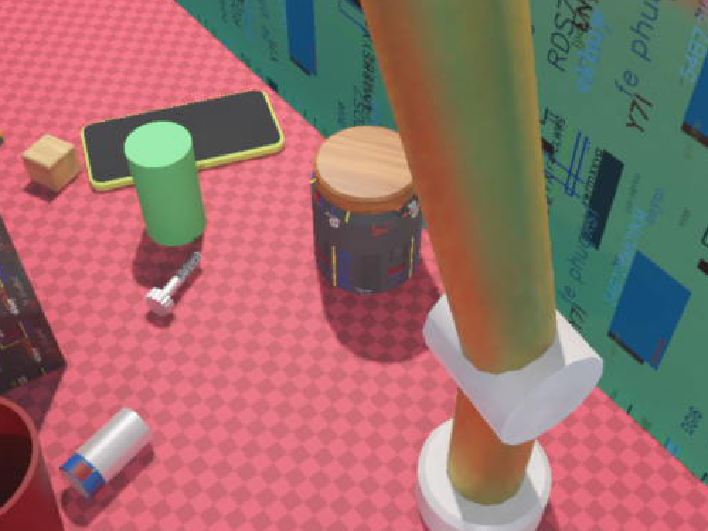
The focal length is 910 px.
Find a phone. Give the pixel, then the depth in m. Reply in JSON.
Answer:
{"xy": [207, 123], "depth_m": 0.739}

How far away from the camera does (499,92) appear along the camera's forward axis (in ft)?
0.810

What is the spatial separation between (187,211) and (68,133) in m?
0.165

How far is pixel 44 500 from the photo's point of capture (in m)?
0.472

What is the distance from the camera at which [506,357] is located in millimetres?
381

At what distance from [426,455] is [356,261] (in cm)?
14.4

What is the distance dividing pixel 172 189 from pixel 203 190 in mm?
80

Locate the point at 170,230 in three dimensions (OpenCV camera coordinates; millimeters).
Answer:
(-131, -25, 654)

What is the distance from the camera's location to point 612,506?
53.9 cm

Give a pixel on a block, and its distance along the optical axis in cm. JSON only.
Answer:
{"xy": [51, 162], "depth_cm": 68.4}

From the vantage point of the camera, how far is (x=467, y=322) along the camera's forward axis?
0.363 meters

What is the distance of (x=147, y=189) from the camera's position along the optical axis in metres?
0.624

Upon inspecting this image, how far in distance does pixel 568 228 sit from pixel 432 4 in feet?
2.336

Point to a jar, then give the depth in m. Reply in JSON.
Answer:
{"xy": [364, 211], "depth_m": 0.570}

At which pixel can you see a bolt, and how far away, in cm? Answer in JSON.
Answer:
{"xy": [163, 296], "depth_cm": 61.7}

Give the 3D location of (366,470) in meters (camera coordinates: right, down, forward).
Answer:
(0.007, 0.124, 0.555)

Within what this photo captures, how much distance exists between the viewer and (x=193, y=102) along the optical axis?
756 millimetres

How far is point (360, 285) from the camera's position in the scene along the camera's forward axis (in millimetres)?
624
